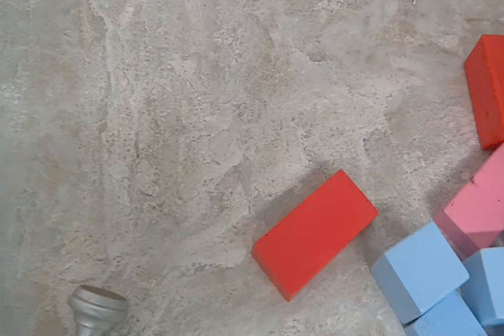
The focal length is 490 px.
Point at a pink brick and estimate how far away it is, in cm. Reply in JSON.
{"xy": [489, 201], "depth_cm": 25.6}
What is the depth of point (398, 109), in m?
0.290
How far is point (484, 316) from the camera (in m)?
0.225
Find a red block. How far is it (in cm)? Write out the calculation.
Position in the image: (302, 244)
Edge pixels: (268, 276), (362, 192)
Size in pixels = sqrt((362 - 268)^2 + (276 - 192)^2) = 126 px
Real size: about 5.8 cm
Distance from the camera = focal length * real size / size in pixels = 490 * 5.8 / 126 = 22.6 cm
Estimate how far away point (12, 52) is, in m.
0.272
